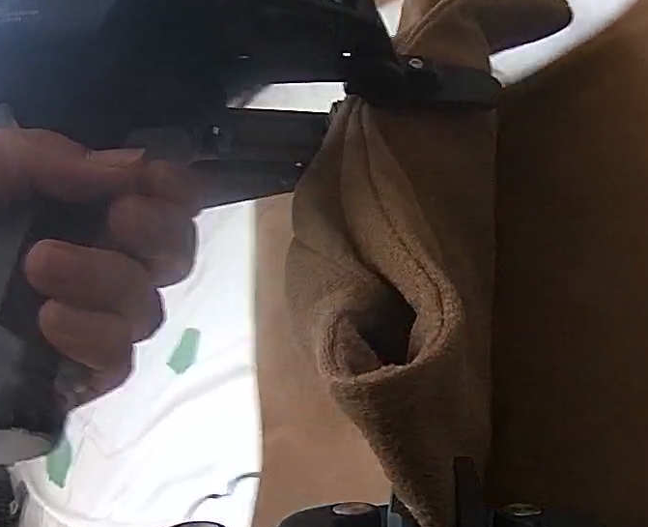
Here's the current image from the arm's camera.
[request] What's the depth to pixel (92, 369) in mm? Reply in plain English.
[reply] 203 millimetres, roughly.
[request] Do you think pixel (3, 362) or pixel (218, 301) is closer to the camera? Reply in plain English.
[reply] Pixel (3, 362) is closer.
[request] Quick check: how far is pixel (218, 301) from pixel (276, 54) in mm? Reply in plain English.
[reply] Close to 356 millimetres.
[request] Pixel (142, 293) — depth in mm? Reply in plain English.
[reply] It's about 214 millimetres away.
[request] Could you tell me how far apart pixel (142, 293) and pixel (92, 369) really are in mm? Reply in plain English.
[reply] ~28 millimetres
